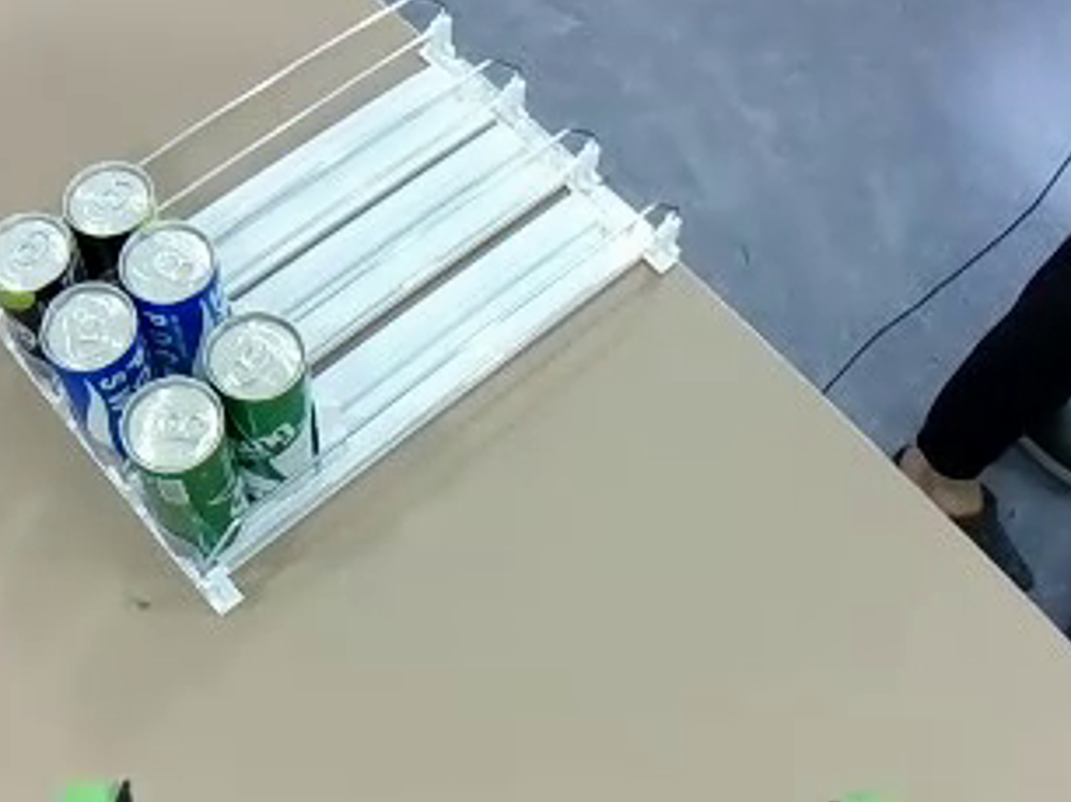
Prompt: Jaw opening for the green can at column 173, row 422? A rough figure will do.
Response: Roughly 48 millimeters

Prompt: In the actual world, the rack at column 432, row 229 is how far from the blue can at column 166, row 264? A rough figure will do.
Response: Roughly 228 millimeters

